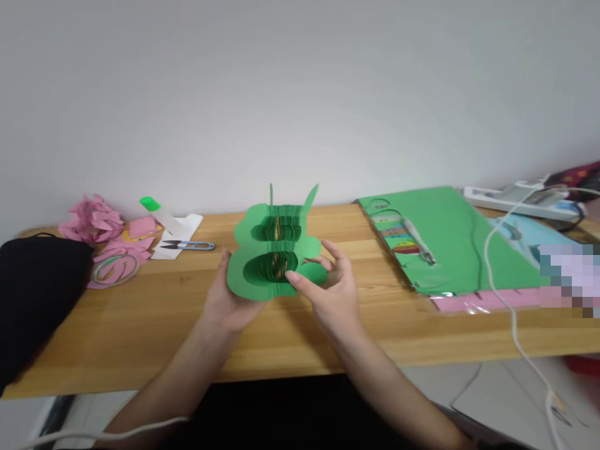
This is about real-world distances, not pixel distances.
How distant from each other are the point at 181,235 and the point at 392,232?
0.442 meters

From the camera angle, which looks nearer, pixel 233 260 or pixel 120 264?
pixel 233 260

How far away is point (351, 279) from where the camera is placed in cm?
23.6

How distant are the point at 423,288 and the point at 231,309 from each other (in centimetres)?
30.5

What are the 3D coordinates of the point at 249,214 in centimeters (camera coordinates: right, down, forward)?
(-5.4, -1.5, 20.5)

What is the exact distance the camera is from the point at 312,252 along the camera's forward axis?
266 mm

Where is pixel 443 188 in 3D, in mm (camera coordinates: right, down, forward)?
(319, -108, 507)

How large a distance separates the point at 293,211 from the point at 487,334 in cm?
35.7

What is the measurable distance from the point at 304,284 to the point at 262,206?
11.7 cm

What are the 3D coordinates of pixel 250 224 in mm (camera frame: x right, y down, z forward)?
(-53, -1, 205)

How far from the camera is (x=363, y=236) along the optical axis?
1.438 ft

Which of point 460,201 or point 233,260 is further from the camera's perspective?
point 460,201

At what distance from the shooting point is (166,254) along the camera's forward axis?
0.364 metres

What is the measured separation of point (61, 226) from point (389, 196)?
0.701 metres

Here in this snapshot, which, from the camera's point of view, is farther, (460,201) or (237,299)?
(460,201)

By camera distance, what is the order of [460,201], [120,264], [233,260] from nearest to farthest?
[233,260] < [120,264] < [460,201]

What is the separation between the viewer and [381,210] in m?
0.482

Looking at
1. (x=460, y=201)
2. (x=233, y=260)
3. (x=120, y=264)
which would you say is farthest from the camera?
(x=460, y=201)

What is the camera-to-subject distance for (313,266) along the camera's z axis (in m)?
0.261

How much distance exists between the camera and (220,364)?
0.191 metres

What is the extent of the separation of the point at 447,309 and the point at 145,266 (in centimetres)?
52.5

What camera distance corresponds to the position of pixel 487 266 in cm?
37.6

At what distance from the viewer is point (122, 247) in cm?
36.2
